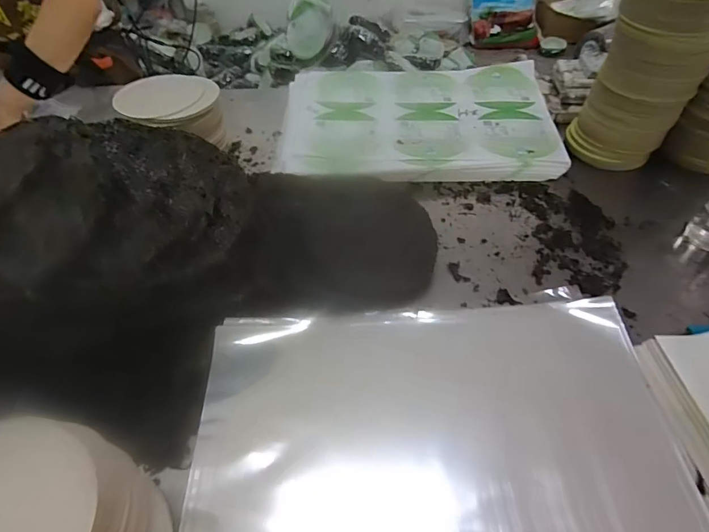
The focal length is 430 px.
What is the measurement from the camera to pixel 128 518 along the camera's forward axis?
351 millimetres

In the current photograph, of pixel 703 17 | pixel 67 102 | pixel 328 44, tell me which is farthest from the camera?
pixel 328 44

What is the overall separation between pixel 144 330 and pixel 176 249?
14.7 cm

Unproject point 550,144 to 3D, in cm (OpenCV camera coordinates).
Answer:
(34.6, -21.4, 75.1)

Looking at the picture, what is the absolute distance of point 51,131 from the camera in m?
0.462

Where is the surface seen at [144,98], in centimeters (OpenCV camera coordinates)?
(-35.2, -28.1, 74.6)

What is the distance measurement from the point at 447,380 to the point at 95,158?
0.498 metres

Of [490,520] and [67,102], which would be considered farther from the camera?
[67,102]

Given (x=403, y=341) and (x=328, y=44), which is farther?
(x=328, y=44)

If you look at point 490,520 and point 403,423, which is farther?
point 403,423

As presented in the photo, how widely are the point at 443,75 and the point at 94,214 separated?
0.760 meters

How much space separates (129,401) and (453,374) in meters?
0.409

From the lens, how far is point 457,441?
58.7 centimetres

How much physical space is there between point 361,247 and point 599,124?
50.2 cm

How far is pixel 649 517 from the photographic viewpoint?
42.0cm

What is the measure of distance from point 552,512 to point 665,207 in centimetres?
57.8

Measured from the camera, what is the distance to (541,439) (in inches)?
20.37

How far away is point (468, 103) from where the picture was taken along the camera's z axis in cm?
86.5

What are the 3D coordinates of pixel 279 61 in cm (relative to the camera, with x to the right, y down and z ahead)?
(-25.7, -70.7, 151.6)

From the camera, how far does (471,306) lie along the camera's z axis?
0.610m

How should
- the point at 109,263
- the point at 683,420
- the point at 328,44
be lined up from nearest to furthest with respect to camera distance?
the point at 109,263 → the point at 683,420 → the point at 328,44

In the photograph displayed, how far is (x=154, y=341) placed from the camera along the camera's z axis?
526mm

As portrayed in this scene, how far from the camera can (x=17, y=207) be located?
1.403ft
